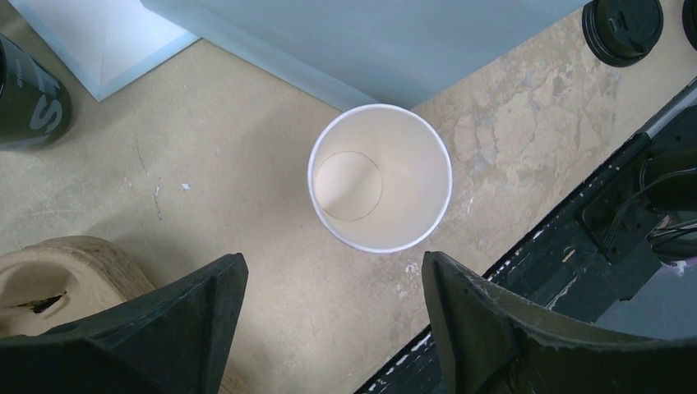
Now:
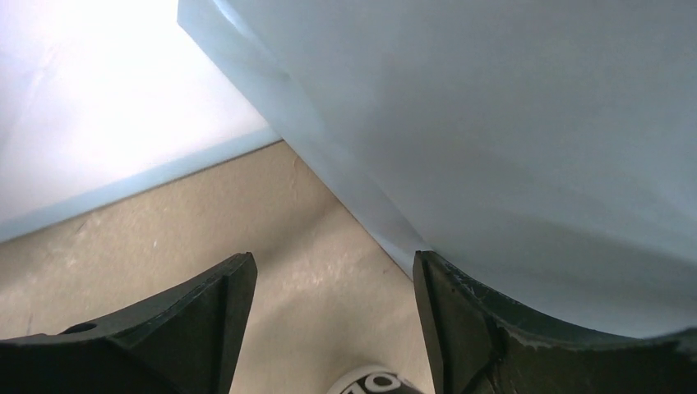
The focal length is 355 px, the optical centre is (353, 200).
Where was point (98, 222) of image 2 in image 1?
[153, 77]
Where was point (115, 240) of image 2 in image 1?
[164, 87]
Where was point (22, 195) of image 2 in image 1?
[116, 66]
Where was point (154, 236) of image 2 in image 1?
[183, 81]
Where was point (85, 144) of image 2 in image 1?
[136, 34]
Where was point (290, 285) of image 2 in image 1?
[270, 101]
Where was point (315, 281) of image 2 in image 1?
[286, 97]
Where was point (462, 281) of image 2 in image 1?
on the gripper
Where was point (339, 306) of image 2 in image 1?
[308, 112]
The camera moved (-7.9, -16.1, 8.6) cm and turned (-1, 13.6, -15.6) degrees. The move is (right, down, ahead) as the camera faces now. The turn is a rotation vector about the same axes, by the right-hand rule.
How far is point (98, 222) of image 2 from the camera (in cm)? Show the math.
Same point in image 1: (153, 77)
Lens distortion: small
Without the rotation = (153, 77) rotated by (1, -13.6, 15.6) degrees = (74, -23)
Disparity in y = -23 - 222 = -245 px
Pixels from centre = -23 - 200 = -223 px
Depth = (focal length · move down - pixels from centre · move ahead) / disparity = (355 · (-16.1) - (-223) · 8.6) / (-245) = (-5715.5 - (-1917.8)) / (-245) = -3797.7 / (-245) = 15.5 cm
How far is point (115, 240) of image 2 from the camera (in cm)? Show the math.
Same point in image 1: (164, 87)
Lens distortion: small
Without the rotation = (164, 87) rotated by (1, -13.6, 15.6) degrees = (85, -7)
Disparity in y = -7 - 240 = -247 px
Pixels from centre = -7 - 200 = -207 px
Depth = (focal length · move down - pixels from centre · move ahead) / disparity = (355 · (-16.1) - (-207) · 8.6) / (-247) = (-5715.5 - (-1780.2)) / (-247) = -3935.3 / (-247) = 15.9 cm
